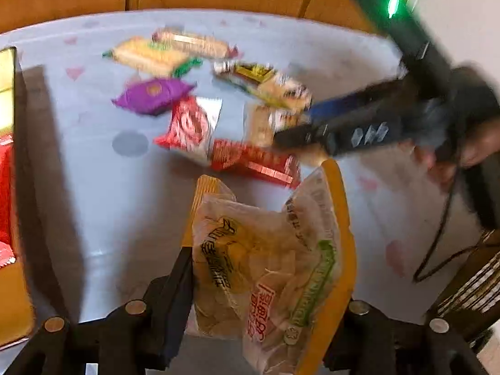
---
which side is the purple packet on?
left
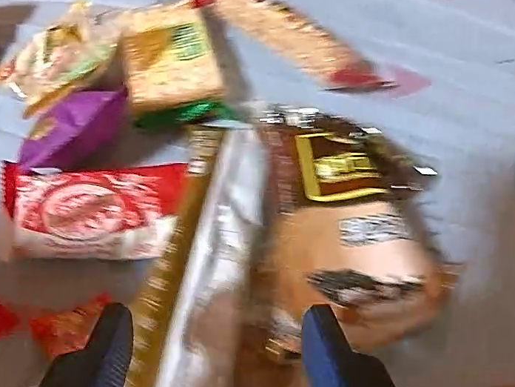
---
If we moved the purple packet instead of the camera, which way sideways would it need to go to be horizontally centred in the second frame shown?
right
